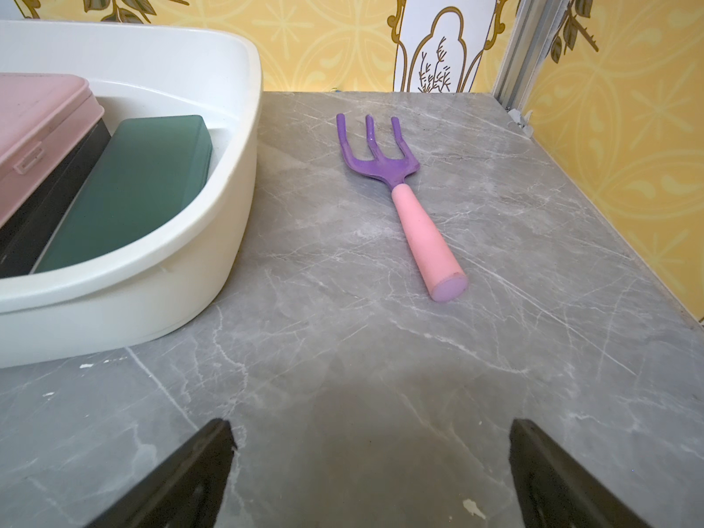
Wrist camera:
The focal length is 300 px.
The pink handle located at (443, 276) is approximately 2.3 cm in width.
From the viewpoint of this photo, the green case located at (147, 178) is 21.7 cm away.
